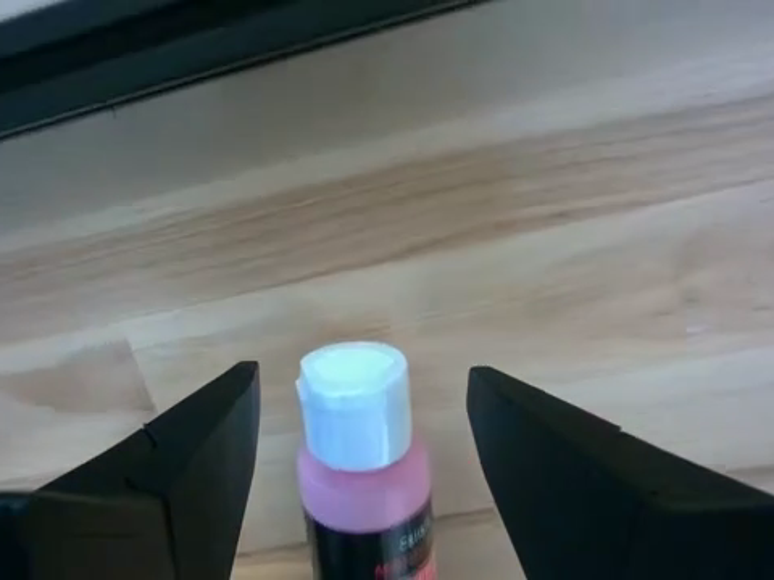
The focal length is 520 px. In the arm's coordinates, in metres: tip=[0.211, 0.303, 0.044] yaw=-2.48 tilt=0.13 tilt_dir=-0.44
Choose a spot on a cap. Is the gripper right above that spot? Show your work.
Cap: pixel (355, 401)
Going straight down, the gripper lands at: (364, 368)
Gap right in the image ≈ -0.002 m
Gap up in the image ≈ -0.006 m
Image right, in the arm's axes = (cos(yaw), sin(yaw)) = (cos(-2.48), sin(-2.48)) = (-0.789, -0.614)
Image up, in the arm's axes = (-sin(yaw), cos(yaw)) = (0.614, -0.789)
Move = gap right × image right + gap up × image up = -0.002 × (-0.789, -0.614) + (-0.006) × (0.614, -0.789) = (-0.002, 0.006) m
New position = tip + move = (0.211, 0.303) + (-0.002, 0.006) = (0.209, 0.309) m
Length of the move = √((-0.002)² + 0.006²) = 0.006 m
Lined up (within 0.02 m)? 0.006 < 0.02, so yes
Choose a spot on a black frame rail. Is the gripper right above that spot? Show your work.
Black frame rail: pixel (120, 65)
Going straight down, the gripper lands at: (364, 368)
Gap right in the image ≈ -0.051 m
Gap up in the image ≈ 0.065 m
Image right, in the arm's axes = (cos(yaw), sin(yaw)) = (cos(-2.48), sin(-2.48)) = (-0.789, -0.614)
Image up, in the arm's axes = (-sin(yaw), cos(yaw)) = (0.614, -0.789)
Move = gap right × image right + gap up × image up = -0.051 × (-0.789, -0.614) + 0.065 × (0.614, -0.789) = (0.080, -0.020) m
New position = tip + move = (0.211, 0.303) + (0.080, -0.020) = (0.291, 0.283) m
Length of the move = √(0.080² + (-0.020)²) = 0.082 m
Lined up (within 0.02 m)? 0.082 ≥ 0.02, so no
